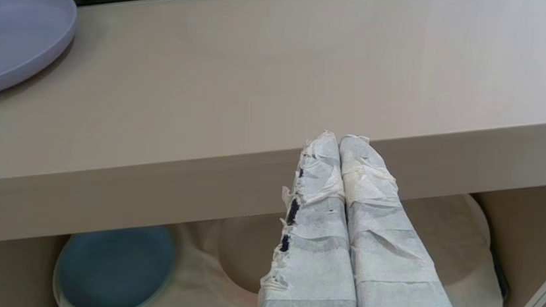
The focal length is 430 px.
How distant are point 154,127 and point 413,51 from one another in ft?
0.829

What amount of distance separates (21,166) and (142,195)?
3.74 inches

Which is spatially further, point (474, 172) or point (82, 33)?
point (82, 33)

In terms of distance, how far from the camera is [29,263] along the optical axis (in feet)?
2.317

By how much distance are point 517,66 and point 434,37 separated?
8.5 cm

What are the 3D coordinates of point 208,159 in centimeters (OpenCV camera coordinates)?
(-5.0, 0.5, 34.5)

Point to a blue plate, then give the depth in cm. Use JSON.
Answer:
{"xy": [114, 269], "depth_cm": 75.0}

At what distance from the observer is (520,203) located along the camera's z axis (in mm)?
626

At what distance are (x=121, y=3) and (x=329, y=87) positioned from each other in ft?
0.969

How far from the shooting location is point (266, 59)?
0.426 meters

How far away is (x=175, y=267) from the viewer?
0.737 m

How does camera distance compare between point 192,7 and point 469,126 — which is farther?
point 192,7

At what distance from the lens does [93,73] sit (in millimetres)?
436

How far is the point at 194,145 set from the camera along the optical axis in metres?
0.354

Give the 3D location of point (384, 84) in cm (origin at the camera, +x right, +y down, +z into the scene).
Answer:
(10.1, -6.2, 38.3)

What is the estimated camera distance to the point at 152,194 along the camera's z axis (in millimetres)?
377

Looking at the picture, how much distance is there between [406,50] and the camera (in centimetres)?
41.6

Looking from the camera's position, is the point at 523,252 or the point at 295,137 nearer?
the point at 295,137
